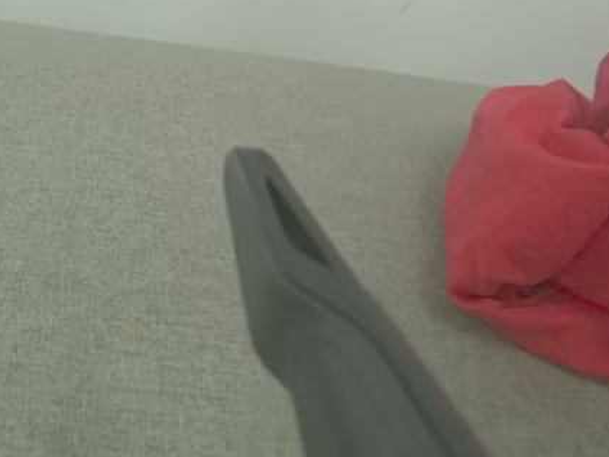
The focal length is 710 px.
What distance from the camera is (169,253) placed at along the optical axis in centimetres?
27.2

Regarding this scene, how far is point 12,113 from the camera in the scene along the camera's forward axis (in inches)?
12.49

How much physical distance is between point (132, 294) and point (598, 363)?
163 mm

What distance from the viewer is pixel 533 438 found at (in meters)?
0.264

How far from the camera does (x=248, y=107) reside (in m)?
0.388

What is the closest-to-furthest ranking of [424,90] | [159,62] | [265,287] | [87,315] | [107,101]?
[265,287]
[87,315]
[107,101]
[159,62]
[424,90]

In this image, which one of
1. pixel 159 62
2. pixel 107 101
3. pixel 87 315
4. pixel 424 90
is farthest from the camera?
pixel 424 90

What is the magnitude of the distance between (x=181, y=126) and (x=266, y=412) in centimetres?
16.6

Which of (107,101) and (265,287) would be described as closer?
(265,287)

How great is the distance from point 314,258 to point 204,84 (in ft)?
1.061

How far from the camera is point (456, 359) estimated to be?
278 mm

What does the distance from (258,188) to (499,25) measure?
2.123ft

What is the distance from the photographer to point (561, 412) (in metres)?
0.277

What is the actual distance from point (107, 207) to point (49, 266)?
0.044 meters

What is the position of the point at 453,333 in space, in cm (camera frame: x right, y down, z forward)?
(5.1, 3.7, 28.8)

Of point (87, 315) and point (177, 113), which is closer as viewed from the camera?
point (87, 315)

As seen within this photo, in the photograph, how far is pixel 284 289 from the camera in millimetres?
89

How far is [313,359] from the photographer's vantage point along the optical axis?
0.280 ft

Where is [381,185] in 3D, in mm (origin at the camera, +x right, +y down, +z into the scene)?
(34, -21, 356)

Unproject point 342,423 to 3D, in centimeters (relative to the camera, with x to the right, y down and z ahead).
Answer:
(0.3, 2.0, 7.8)

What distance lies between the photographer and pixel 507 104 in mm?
335

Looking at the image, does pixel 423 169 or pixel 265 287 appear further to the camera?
pixel 423 169

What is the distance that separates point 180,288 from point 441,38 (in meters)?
0.503
